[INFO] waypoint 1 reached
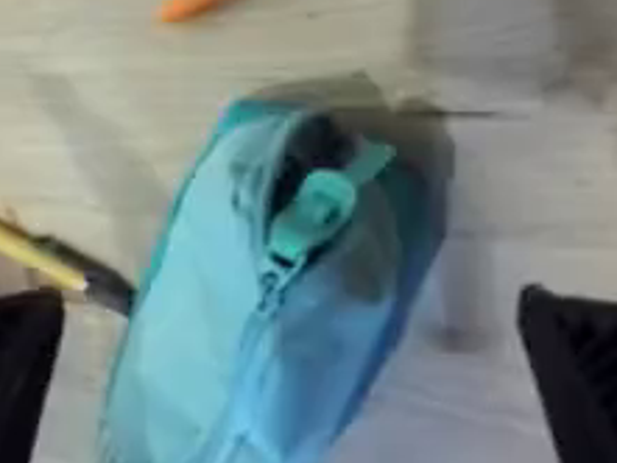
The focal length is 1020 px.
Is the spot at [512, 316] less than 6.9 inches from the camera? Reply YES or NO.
NO
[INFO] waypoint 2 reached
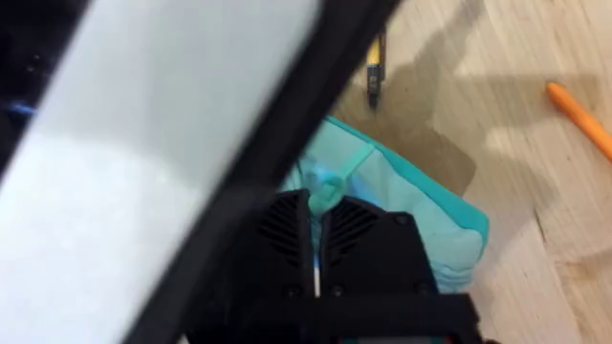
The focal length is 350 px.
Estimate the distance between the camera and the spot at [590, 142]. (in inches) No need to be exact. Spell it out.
ten inches
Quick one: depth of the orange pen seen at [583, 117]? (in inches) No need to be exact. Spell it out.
ten inches
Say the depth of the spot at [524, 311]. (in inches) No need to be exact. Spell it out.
twelve inches
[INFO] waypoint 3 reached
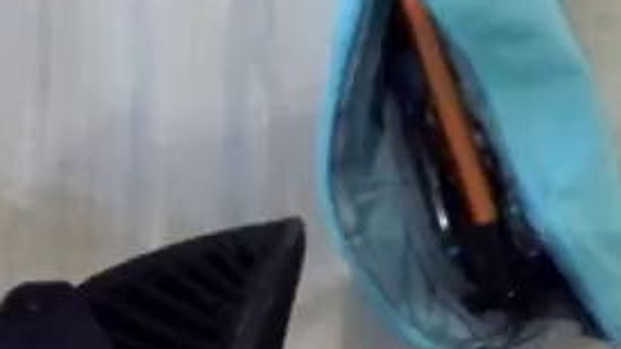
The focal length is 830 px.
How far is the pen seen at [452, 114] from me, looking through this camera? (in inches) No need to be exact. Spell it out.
thirteen inches
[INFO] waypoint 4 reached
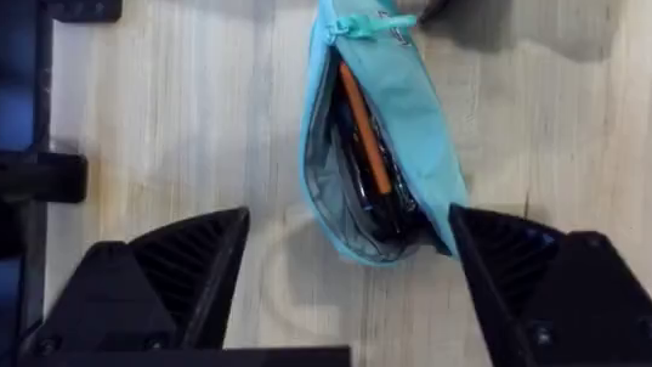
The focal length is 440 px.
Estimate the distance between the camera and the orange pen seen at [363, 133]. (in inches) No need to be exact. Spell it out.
fourteen inches
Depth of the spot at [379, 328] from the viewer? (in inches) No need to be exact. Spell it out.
sixteen inches
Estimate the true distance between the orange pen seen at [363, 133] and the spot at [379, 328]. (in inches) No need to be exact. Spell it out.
seven inches
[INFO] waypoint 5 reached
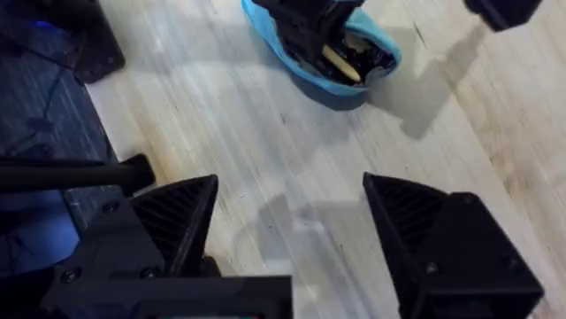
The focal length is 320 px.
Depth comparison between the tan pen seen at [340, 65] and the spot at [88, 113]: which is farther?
the spot at [88, 113]
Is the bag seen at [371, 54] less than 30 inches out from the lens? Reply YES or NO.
YES
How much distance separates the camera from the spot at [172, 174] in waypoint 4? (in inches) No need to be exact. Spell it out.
seventeen inches
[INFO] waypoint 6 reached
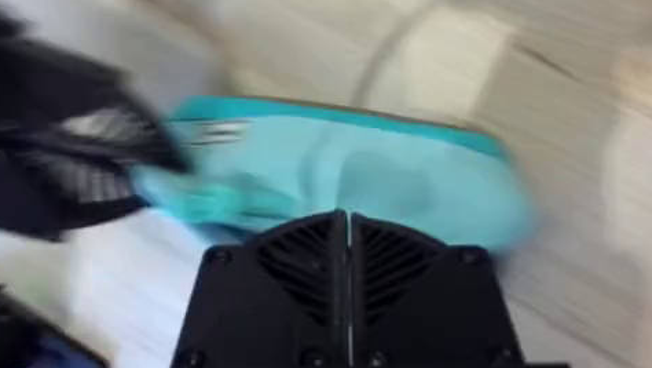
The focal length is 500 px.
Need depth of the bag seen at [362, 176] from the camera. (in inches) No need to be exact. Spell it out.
ten inches
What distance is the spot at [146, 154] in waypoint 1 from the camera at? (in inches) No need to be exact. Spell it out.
sixteen inches
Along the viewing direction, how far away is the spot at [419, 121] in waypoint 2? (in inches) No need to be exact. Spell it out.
twelve inches
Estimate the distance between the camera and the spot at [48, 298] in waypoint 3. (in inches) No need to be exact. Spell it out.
seven inches
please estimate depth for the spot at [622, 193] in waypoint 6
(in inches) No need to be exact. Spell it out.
eleven inches
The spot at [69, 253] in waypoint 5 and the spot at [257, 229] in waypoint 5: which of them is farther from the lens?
the spot at [69, 253] in waypoint 5
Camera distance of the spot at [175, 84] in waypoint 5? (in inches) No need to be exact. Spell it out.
eighteen inches
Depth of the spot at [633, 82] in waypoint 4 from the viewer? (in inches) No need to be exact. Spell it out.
fourteen inches
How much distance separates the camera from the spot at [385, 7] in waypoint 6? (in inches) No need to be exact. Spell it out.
twelve inches
